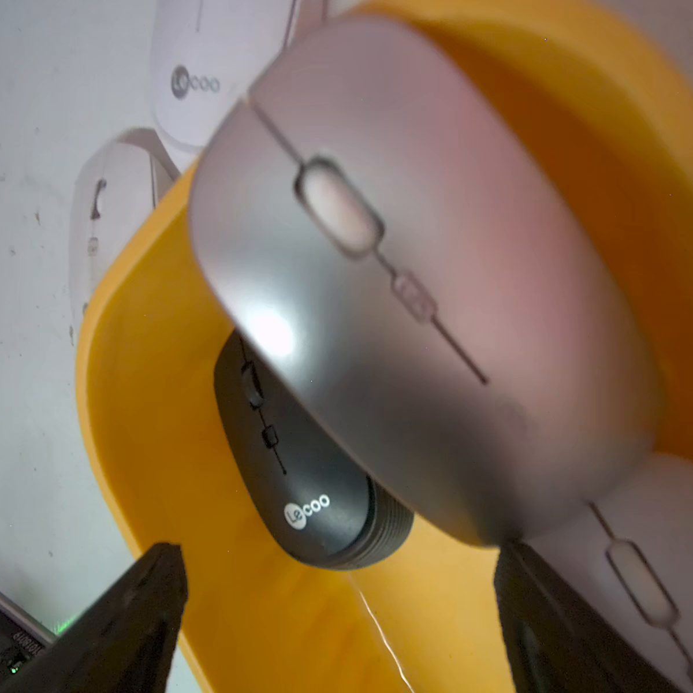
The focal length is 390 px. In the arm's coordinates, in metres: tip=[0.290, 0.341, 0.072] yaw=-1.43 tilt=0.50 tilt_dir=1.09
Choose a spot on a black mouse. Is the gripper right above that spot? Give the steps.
Black mouse: at (332, 518)
Going straight down, the gripper lands at: (417, 454)
Gap right in the image ≈ -0.022 m
Gap up in the image ≈ -0.014 m
Image right, in the arm's axes = (cos(yaw), sin(yaw)) = (cos(-1.43), sin(-1.43)) = (0.140, -0.990)
Image up, in the arm's axes = (-sin(yaw), cos(yaw)) = (0.990, 0.140)
Move = gap right × image right + gap up × image up = -0.022 × (0.140, -0.990) + (-0.014) × (0.990, 0.140) = (-0.017, 0.020) m
New position = tip + move = (0.290, 0.341) + (-0.017, 0.020) = (0.273, 0.361) m
Distance to move = √((-0.017)² + 0.020²) = 0.026 m
Lined up (within 0.02 m)? 0.026 ≥ 0.02, so no
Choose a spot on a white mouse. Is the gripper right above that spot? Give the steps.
White mouse: at (120, 186)
Going straight down, the gripper lands at: (417, 454)
Gap right in the image ≈ -0.127 m
Gap up in the image ≈ 0.099 m
Image right, in the arm's axes = (cos(yaw), sin(yaw)) = (cos(-1.43), sin(-1.43)) = (0.140, -0.990)
Image up, in the arm's axes = (-sin(yaw), cos(yaw)) = (0.990, 0.140)
Move = gap right × image right + gap up × image up = -0.127 × (0.140, -0.990) + 0.099 × (0.990, 0.140) = (0.080, 0.140) m
New position = tip + move = (0.290, 0.341) + (0.080, 0.140) = (0.370, 0.481) m
Distance to move = √(0.080² + 0.140²) = 0.161 m
Lined up (within 0.02 m)? 0.161 ≥ 0.02, so no
